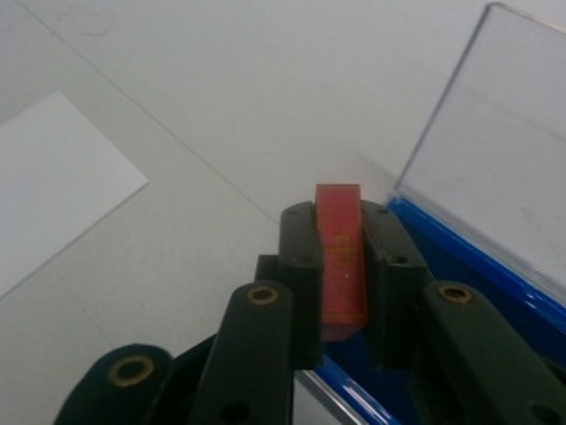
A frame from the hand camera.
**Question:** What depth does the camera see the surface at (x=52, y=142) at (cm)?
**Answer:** 23.2 centimeters

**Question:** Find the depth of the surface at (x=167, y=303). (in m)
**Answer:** 0.178 meters

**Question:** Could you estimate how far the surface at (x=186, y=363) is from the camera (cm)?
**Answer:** 6.4 centimeters

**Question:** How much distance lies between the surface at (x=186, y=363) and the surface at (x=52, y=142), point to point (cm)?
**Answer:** 21.8 centimeters

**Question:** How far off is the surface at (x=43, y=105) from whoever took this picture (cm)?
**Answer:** 24.9 centimeters

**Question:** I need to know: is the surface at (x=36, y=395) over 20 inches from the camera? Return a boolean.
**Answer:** False

